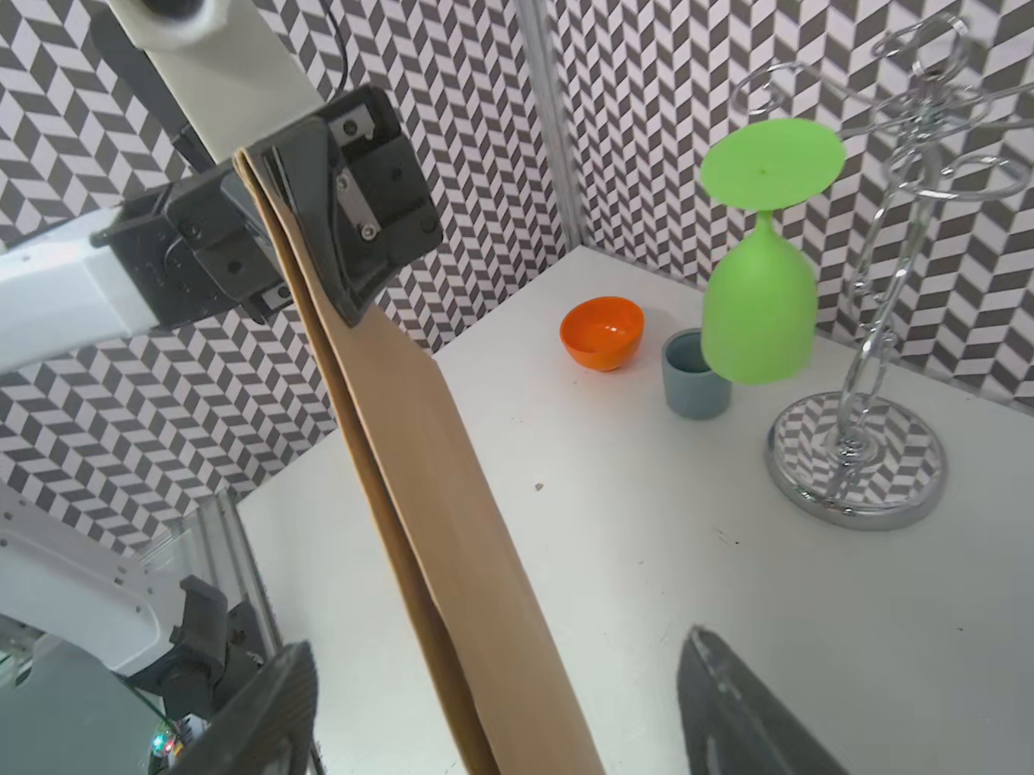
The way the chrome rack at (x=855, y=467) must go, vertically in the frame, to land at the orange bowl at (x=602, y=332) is up.
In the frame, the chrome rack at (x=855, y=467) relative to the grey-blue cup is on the right.
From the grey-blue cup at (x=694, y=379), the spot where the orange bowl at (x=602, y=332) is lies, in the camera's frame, 0.044m to the left, 0.056m up and 0.177m forward.
